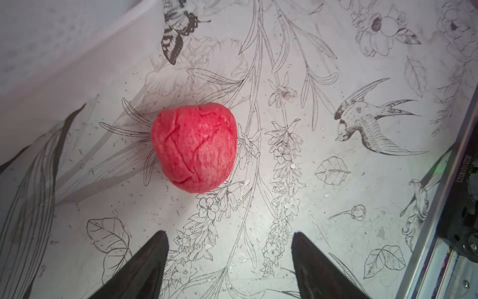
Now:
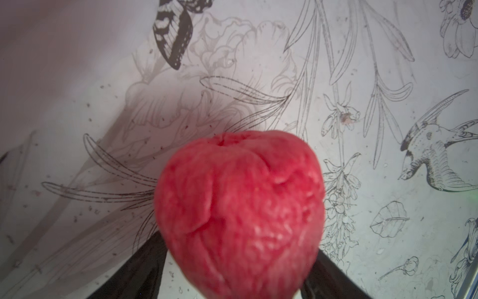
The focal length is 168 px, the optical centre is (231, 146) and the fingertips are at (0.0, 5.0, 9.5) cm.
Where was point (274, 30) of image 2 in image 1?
[232, 43]
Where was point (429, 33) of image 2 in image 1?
[346, 41]
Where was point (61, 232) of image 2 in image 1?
[106, 150]
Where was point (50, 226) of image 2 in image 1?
[100, 146]
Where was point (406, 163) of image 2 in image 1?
[340, 128]
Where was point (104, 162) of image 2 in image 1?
[131, 113]
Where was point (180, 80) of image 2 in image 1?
[175, 70]
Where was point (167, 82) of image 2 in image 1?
[168, 71]
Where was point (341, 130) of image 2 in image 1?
[283, 103]
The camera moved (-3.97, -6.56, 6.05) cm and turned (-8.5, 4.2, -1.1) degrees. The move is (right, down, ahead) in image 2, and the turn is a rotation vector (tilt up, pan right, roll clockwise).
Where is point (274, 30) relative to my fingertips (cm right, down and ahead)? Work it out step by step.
Match in image 1: (232, 43)
Lens distortion: small
With the camera's turn undone = (232, 43) rotated by (8.5, -4.2, 1.1) degrees = (222, 5)
Disparity in x = 222 - 274 = -52 px
Pixels from centre = 222 - 231 = -9 px
Depth = (focal length · move right - pixels from centre · move ahead) / disparity = (168 · (-3.97) - (-9) · 6.05) / (-52) = (-666.96 - (-54.45)) / (-52) = -612.51 / (-52) = 11.8 cm
Right of the camera ≈ 3.1 cm
Down from the camera ≈ -7.7 cm
From the fingertips = (right, down, depth) - fingertips = (3.1, -7.7, 11.8) - (0.0, 5.0, 9.5) = (3.1, -12.7, 2.3) cm
Between the fingers? no
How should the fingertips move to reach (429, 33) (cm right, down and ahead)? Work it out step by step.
Match in image 1: (346, 41)
Lens distortion: small
With the camera's turn undone = (346, 41) rotated by (8.5, -4.2, 1.1) degrees = (342, 11)
Disparity in x = 342 - 429 = -87 px
Pixels from centre = 342 - 231 = 111 px
Depth = (focal length · move right - pixels from centre · move ahead) / disparity = (168 · (-3.97) - 111 · 6.05) / (-87) = (-666.96 - 671.55) / (-87) = -1338.51 / (-87) = 15.4 cm
Right of the camera ≈ 18.3 cm
Down from the camera ≈ -9.7 cm
From the fingertips = (right, down, depth) - fingertips = (18.3, -9.7, 15.4) - (0.0, 5.0, 9.5) = (18.3, -14.7, 5.9) cm
Between the fingers? no
